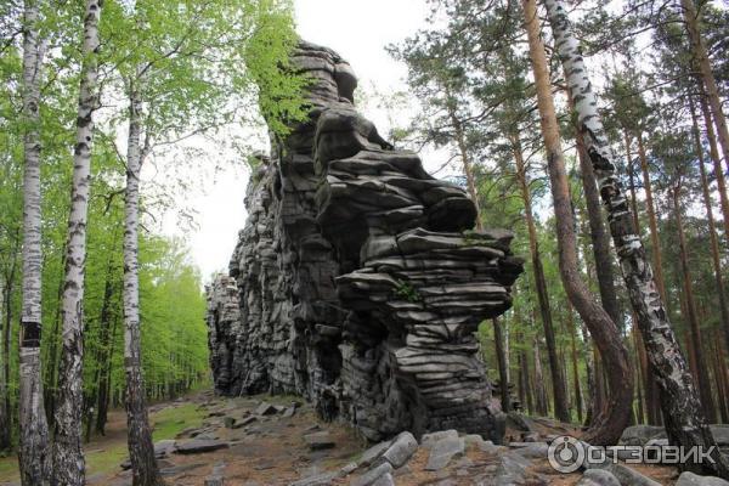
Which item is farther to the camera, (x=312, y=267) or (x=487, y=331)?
(x=487, y=331)

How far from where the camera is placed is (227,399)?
107ft

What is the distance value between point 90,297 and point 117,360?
3.29m

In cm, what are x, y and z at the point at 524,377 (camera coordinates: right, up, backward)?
(1089, -915, -3022)

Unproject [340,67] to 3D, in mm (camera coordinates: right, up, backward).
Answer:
(-989, 7329, -18516)

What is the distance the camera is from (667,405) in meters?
6.11

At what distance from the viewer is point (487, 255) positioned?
1117 centimetres

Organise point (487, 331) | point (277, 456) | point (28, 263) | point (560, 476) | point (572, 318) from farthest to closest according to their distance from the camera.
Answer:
point (487, 331), point (572, 318), point (277, 456), point (28, 263), point (560, 476)

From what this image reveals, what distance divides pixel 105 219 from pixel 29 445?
1384 cm

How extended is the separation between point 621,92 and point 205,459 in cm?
1496

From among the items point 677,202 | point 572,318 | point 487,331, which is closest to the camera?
point 677,202

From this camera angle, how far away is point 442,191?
11.9 m

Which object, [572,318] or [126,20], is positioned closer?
[126,20]

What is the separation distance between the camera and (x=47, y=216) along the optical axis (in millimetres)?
17484

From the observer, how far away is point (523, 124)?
16.2m

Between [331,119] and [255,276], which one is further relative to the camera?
[255,276]

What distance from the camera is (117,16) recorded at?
27.9 feet

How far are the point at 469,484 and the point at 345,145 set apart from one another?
969 centimetres

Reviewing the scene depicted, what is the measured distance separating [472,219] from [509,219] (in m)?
8.98

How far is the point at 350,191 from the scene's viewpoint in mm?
11750

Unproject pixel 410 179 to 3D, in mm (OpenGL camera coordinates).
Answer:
(1241, 1737, -12078)

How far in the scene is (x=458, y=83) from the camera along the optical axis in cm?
1294

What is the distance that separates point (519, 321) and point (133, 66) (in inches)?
992
